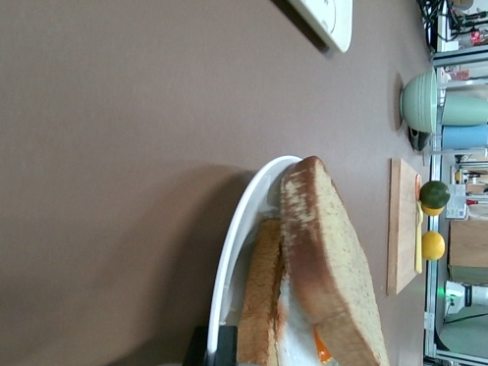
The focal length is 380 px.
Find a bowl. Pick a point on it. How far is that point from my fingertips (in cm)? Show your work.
Where the fingertips would meet: at (214, 348), depth ~ 16.4 cm
Bowl: at (418, 96), depth ~ 70.9 cm
Forward = object depth - fingertip depth = 70.9 - 16.4 = 54.5 cm
Right of the fingertips ~ 34.9 cm
Down from the fingertips ~ -26.5 cm
Total distance = sqrt(forward**2 + right**2 + down**2) = sqrt(54.5**2 + 34.9**2 + (-26.5)**2) = 69.9 cm
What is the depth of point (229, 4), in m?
0.209
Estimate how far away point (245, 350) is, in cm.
16.1
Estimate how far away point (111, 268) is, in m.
0.143
